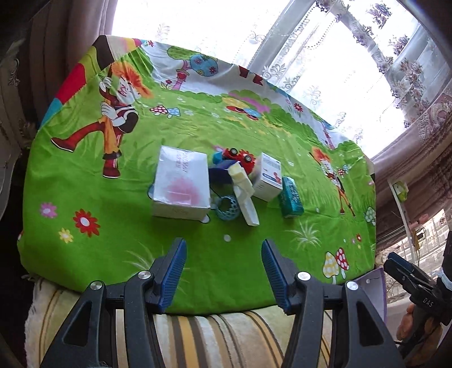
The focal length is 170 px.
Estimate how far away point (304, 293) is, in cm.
6.4
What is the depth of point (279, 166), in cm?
28.9
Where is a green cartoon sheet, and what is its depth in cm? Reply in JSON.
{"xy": [132, 97], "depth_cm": 27.4}
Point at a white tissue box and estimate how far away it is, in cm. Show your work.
Pixel: (181, 194)
Opposite edges: (154, 180), (209, 186)
Size in pixels = √((209 - 154)² + (186 - 180)²) = 55 px
True size ≈ 6.5 cm
Distance = focal length · true size / size in pixels = 170 · 6.5 / 55 = 20.1 cm
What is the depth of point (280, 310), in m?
0.18
